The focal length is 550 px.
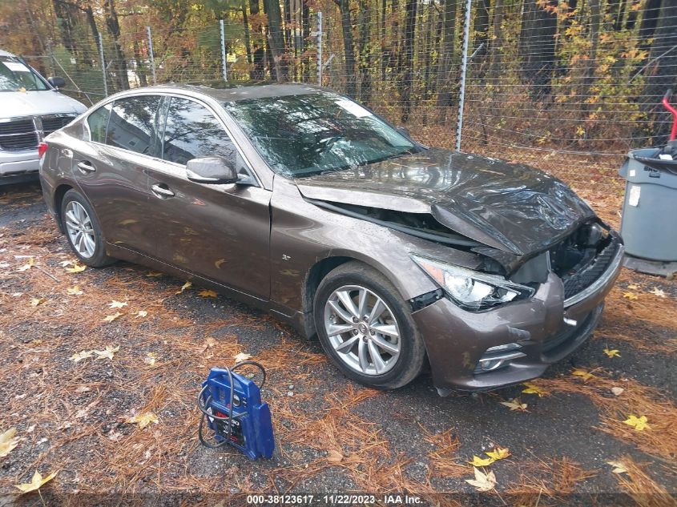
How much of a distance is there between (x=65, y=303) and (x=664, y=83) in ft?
27.8

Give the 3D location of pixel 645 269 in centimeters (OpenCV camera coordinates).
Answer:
(273, 14, 488)

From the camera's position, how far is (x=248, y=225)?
3.60 m

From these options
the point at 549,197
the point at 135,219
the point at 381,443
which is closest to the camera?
the point at 381,443

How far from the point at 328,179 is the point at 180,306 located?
1830 mm

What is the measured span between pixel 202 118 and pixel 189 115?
6.7 inches

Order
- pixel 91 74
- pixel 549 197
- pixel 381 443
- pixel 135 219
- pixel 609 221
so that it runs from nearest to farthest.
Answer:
pixel 381 443
pixel 549 197
pixel 135 219
pixel 609 221
pixel 91 74

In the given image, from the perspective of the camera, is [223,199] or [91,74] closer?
[223,199]

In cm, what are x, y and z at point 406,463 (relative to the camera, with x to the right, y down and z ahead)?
(34, 104, 272)

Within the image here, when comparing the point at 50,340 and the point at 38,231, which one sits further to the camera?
the point at 38,231

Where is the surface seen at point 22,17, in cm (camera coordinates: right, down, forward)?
(-972, -728, 1691)

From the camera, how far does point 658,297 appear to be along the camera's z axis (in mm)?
4438

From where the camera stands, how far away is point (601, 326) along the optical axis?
396 centimetres

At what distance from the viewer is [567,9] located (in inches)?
414

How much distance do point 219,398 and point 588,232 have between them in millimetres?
2553

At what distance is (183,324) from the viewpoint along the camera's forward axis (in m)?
4.21

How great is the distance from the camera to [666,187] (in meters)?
4.59

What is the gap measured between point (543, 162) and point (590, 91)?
5.12 ft

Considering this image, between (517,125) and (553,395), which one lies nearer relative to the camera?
(553,395)

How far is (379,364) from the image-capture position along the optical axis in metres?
3.15

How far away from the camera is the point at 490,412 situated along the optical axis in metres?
3.08

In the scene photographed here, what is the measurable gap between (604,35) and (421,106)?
317 centimetres

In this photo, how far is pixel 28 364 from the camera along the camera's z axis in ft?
12.2
